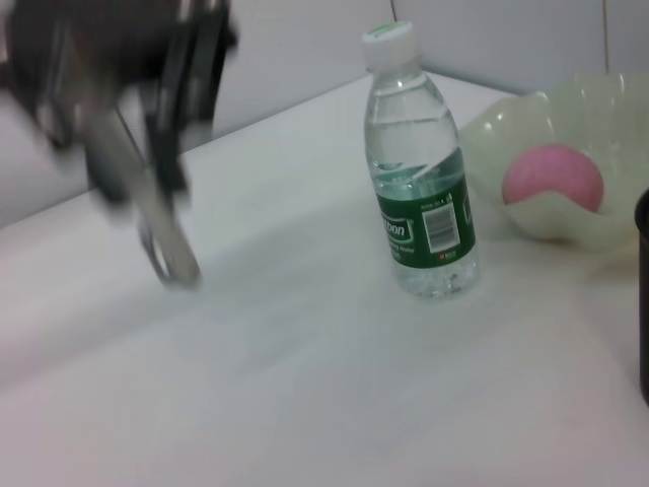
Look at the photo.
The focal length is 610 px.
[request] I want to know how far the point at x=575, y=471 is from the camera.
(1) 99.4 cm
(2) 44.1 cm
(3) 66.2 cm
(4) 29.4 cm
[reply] (4)
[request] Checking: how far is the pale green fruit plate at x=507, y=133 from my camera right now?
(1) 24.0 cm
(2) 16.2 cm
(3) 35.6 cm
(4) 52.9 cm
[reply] (4)
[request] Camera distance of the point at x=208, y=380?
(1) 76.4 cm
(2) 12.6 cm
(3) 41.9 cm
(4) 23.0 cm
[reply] (3)
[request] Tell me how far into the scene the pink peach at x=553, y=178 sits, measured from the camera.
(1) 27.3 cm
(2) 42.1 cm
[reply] (2)
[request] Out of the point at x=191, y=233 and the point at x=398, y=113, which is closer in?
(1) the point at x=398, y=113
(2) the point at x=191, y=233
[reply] (1)
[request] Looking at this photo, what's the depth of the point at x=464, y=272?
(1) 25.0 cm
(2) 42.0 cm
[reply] (2)
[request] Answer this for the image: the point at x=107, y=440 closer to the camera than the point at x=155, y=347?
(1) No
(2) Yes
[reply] (2)
